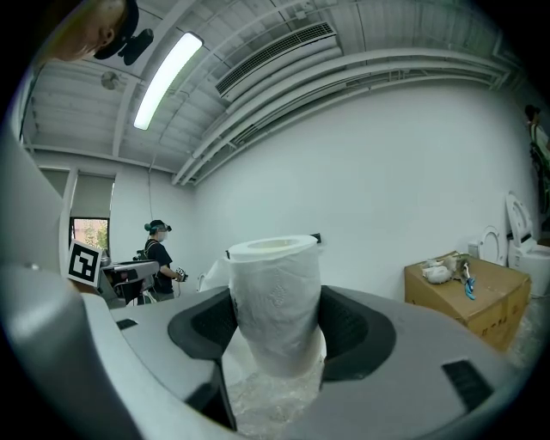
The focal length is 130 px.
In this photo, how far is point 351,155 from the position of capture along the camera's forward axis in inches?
45.20

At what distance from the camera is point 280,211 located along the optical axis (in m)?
1.543

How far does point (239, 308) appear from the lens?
0.086m

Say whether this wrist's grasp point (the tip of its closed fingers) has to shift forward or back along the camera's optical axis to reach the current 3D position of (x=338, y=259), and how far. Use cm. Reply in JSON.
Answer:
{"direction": "forward", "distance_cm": 109.0}

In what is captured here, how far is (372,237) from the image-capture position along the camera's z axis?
3.426 feet

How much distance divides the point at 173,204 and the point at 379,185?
3275 mm

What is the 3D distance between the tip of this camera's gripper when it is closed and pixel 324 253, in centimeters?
130.1

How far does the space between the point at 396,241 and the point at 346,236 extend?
0.482 m

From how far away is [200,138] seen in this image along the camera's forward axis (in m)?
1.853

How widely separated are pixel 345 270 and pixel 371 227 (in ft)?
1.608

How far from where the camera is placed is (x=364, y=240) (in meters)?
1.079

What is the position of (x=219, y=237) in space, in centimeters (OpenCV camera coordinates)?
(-97.8, 30.8, 211.8)

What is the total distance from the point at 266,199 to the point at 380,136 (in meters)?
1.493

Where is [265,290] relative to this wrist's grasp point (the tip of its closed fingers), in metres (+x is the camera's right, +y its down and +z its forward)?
(0.000, -0.007, -0.028)

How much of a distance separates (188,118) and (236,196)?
1431 millimetres

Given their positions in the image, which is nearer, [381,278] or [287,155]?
[381,278]

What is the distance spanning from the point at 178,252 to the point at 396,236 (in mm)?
3241

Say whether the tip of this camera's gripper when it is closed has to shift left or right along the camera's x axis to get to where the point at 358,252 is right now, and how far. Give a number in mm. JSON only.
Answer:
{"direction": "right", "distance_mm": 795}

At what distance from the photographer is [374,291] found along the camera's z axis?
38.96 inches

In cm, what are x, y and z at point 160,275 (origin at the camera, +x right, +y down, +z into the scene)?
(-145.4, 69.8, 122.6)

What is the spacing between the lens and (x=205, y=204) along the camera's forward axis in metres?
2.385

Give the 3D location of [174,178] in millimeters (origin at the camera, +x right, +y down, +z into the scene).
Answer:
(-2001, -819, 2112)

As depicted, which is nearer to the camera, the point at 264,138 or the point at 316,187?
the point at 316,187

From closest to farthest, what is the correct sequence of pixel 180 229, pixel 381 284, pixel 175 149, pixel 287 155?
1. pixel 381 284
2. pixel 287 155
3. pixel 175 149
4. pixel 180 229

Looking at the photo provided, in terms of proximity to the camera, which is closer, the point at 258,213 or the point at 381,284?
the point at 381,284

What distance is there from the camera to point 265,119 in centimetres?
150.4

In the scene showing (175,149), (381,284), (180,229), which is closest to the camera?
(381,284)
